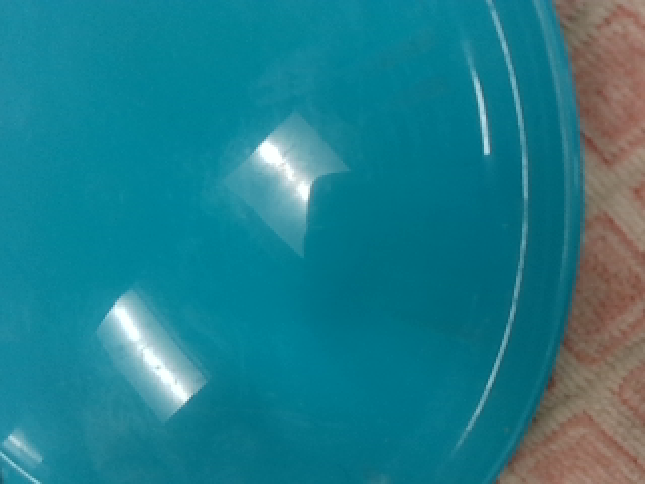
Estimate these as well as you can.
What is the distance between the camera and the pink checked cloth at (611, 303)? (in mm)
Approximately 94 millimeters.
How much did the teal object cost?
Can't tell from the photo
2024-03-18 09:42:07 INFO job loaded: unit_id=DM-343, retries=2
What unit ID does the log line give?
DM-343
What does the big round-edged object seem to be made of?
Shiny plastic, it seems
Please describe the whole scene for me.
A glossy teal object with a curved rim fills most of the view, and bright patches of light reflect off its smooth surface. Along the right side, a pink and cream patterned fabric shows beneath it.
